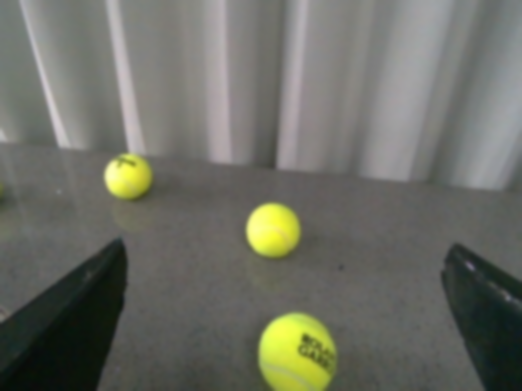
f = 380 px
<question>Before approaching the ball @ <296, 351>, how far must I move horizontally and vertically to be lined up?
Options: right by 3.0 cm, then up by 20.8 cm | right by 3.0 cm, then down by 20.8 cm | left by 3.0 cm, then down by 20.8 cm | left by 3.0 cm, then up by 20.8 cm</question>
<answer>right by 3.0 cm, then down by 20.8 cm</answer>
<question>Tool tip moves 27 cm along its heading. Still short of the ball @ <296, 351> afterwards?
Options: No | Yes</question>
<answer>No</answer>
